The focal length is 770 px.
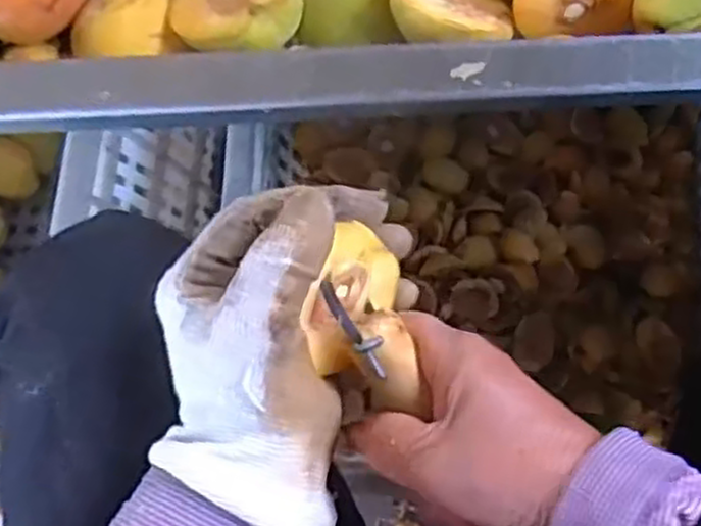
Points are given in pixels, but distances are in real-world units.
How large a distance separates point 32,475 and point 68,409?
0.097 feet

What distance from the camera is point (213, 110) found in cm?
35.2

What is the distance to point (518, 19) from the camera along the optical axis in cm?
34.6

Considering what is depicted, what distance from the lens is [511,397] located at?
0.927ft

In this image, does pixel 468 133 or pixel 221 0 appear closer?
pixel 221 0

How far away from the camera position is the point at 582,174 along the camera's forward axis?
56.5cm

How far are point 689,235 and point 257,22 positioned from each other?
15.11 inches

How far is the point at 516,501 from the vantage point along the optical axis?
270 millimetres

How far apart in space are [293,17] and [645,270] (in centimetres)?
34.8

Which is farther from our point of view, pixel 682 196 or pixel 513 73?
pixel 682 196

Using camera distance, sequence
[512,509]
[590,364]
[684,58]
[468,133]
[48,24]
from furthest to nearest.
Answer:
[468,133] > [590,364] > [48,24] > [684,58] > [512,509]

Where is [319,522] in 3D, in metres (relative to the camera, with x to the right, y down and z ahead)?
(-0.009, 0.098, 0.307)

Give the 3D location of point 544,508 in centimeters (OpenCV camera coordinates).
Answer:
(6.8, 8.6, 26.6)

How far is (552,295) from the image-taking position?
555mm

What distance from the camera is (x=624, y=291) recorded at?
579mm

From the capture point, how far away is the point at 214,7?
14.66 inches

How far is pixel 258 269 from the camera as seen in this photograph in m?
0.284

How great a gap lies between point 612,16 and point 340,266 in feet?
0.570

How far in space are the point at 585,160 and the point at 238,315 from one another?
368 millimetres

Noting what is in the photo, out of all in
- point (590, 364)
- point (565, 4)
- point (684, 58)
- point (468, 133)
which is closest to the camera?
point (684, 58)

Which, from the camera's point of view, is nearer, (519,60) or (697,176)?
(519,60)

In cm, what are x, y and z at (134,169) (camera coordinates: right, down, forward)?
(-16.2, -7.4, 65.8)

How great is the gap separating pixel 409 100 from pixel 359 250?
0.069m
